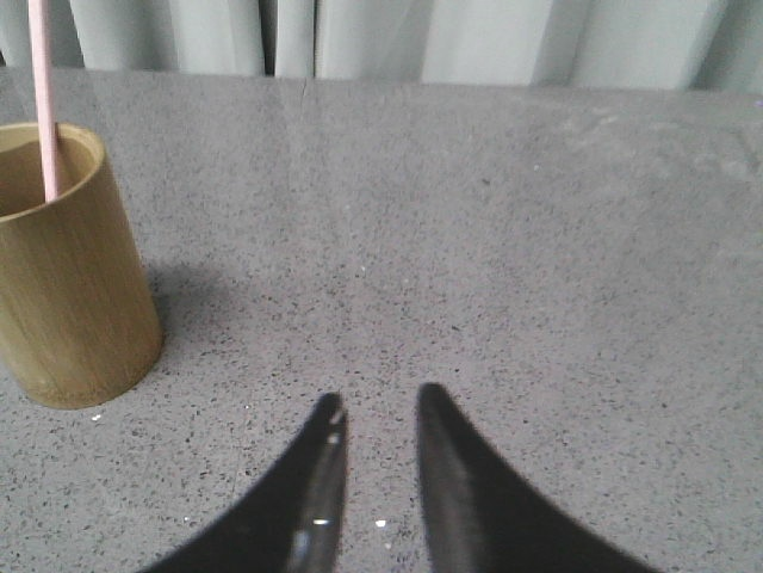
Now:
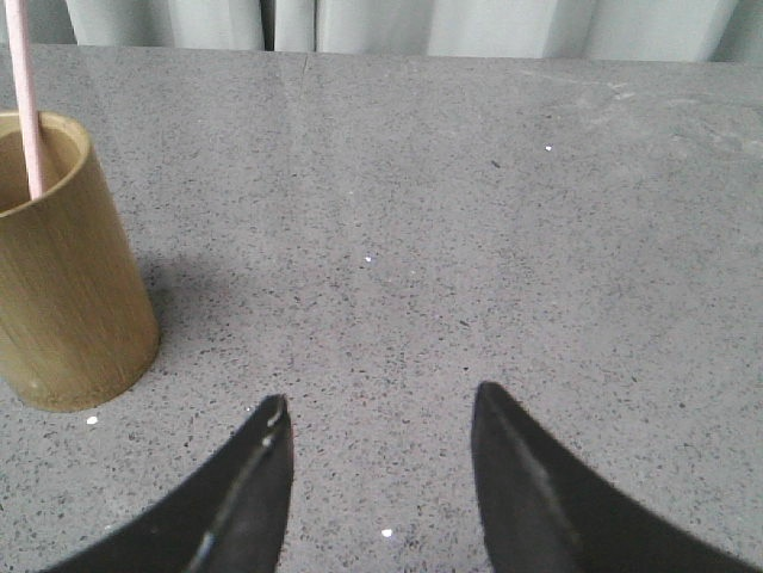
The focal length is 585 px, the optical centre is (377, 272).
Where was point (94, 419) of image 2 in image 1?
[99, 416]
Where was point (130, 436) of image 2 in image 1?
[133, 432]
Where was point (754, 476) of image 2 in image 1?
[733, 472]
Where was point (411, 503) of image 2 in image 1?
[404, 495]
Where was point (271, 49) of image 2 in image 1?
[271, 74]
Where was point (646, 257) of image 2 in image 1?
[630, 268]
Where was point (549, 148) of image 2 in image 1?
[536, 167]
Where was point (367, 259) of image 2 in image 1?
[363, 268]
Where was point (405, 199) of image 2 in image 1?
[400, 214]
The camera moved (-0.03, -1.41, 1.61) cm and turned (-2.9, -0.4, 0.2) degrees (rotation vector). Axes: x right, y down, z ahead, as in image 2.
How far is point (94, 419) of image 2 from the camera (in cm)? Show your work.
In image 1: (99, 416)
Lens distortion: small
Without the rotation = (99, 416) rotated by (2.9, 0.4, -0.2) degrees = (107, 385)
Parallax in y = 385 - 419 = -34 px
Pixels from centre = 385 - 272 = 113 px
Depth = (focal length * move down - pixels from centre * move ahead) / parallax = (585 * (-1.41) - 113 * 1.61) / (-34) = (-824.85 - 181.93) / (-34) = -1006.78 / (-34) = 29.6 cm
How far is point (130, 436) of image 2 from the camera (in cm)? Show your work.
In image 1: (133, 432)
Lens distortion: small
Without the rotation = (133, 432) rotated by (2.9, 0.4, -0.2) degrees = (141, 401)
Parallax in y = 401 - 436 = -35 px
Pixels from centre = 401 - 272 = 129 px
Depth = (focal length * move down - pixels from centre * move ahead) / parallax = (585 * (-1.41) - 129 * 1.61) / (-35) = (-824.85 - 207.69) / (-35) = -1032.54 / (-35) = 29.5 cm
